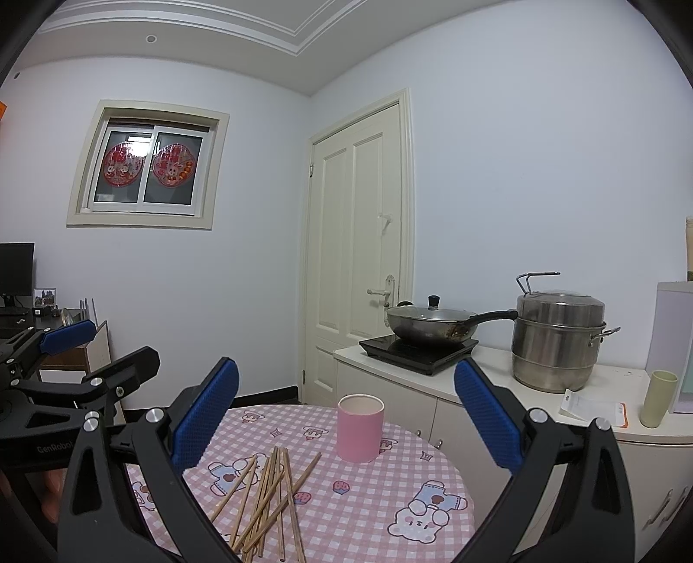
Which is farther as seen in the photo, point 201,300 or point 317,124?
point 317,124

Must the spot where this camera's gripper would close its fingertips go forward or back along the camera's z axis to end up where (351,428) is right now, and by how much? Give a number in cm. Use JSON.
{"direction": "forward", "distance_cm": 26.5}

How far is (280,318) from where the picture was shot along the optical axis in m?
1.89

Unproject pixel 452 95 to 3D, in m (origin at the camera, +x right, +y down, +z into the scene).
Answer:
(0.520, -0.900, 0.981)

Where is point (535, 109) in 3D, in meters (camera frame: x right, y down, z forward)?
(0.764, -0.696, 0.697)

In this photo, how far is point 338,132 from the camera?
5.390 feet

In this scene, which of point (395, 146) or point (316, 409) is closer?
point (316, 409)

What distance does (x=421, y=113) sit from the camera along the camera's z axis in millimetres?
1129

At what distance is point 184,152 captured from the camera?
4.708 feet

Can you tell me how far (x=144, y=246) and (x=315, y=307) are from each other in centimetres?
120.0

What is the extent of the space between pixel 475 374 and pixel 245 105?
215.2 centimetres

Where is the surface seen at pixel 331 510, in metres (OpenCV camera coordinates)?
(-0.018, 0.320, 0.276)

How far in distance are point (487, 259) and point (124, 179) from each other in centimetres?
207.0

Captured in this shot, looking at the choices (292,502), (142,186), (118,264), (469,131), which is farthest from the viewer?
(142,186)

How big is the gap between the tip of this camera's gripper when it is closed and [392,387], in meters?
0.61

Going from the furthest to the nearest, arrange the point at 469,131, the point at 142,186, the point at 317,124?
the point at 317,124, the point at 142,186, the point at 469,131

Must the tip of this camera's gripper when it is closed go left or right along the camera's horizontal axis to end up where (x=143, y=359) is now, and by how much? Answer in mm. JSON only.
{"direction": "left", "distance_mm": 111}

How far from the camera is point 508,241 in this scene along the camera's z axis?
86.4 cm

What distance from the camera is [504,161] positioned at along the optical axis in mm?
846

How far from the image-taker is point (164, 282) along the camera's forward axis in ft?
4.47

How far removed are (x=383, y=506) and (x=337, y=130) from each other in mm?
1935

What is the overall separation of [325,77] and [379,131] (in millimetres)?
884

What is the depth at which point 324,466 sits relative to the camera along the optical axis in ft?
1.25

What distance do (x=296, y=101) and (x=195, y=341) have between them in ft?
6.52

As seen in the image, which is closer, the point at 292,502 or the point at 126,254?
the point at 292,502

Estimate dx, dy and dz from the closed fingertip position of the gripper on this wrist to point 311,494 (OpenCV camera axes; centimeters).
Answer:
(-5.1, 28.1, 17.9)

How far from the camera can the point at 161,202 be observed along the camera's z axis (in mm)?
1379
